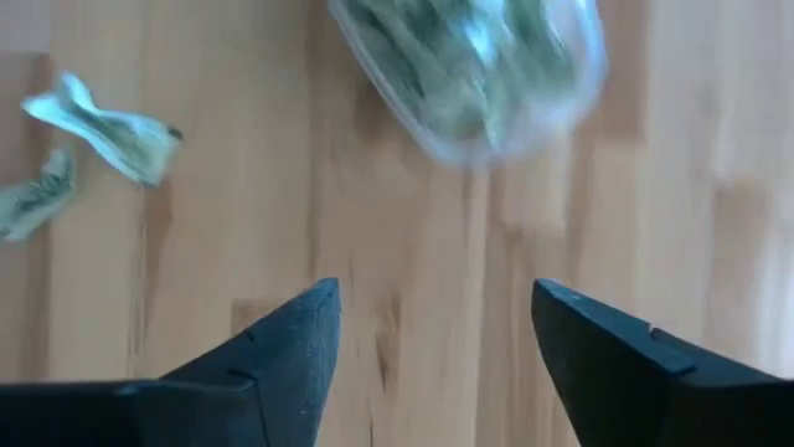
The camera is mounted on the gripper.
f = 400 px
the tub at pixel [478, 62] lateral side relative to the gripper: Right
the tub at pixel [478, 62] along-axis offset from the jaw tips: 3 inches
